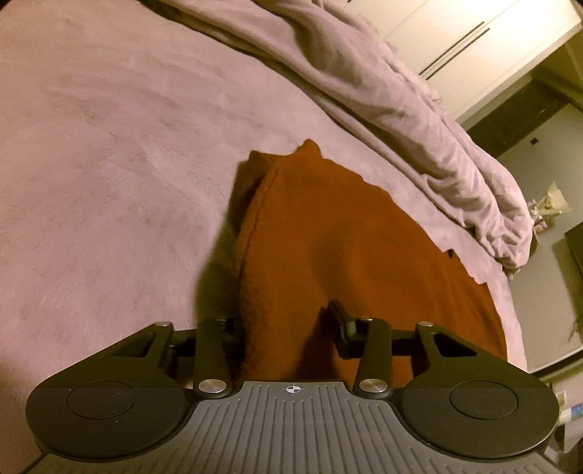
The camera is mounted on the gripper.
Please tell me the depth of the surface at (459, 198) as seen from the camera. Roughly 49.6 centimeters.
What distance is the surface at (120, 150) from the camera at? The camera is 14.6 centimeters from the surface at (120, 150).
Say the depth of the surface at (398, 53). I'd estimate 90.7 centimeters.
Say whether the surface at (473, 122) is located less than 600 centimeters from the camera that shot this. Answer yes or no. Yes
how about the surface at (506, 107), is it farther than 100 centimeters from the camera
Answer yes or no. Yes
